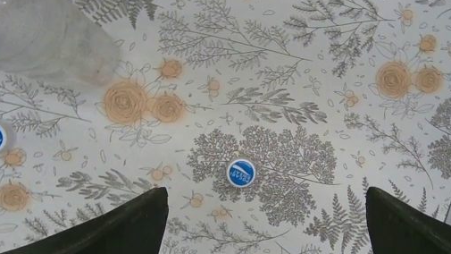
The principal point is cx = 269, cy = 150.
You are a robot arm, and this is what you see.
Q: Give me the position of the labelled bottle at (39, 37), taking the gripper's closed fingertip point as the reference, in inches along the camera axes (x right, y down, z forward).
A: [-5.2, -3.3, 2.0]
